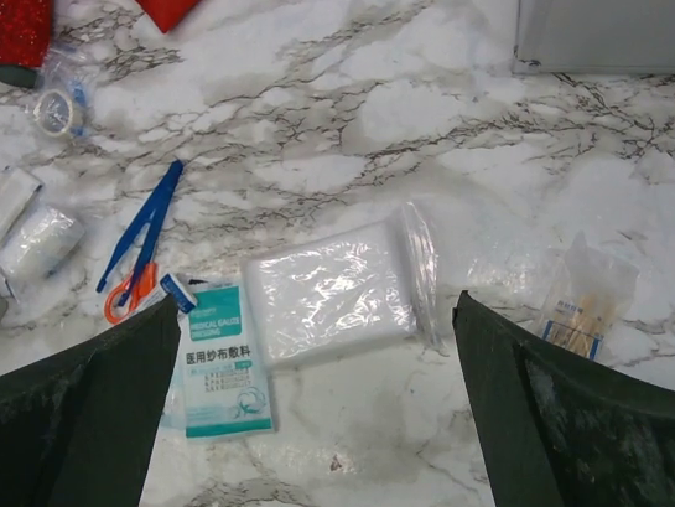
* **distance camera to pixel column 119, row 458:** 0.109 m
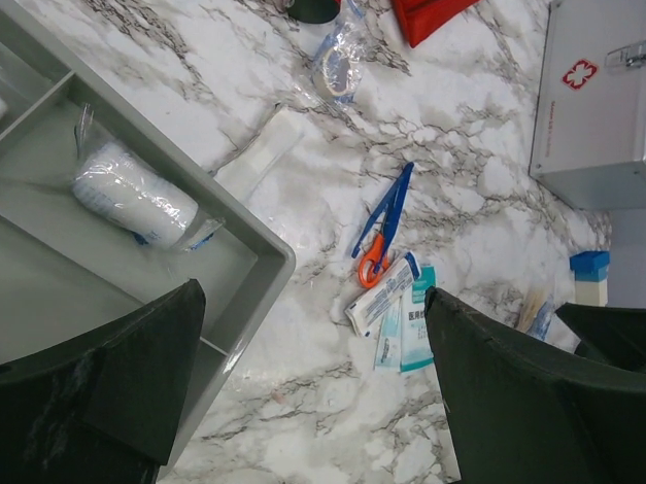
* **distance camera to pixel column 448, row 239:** 0.402 m
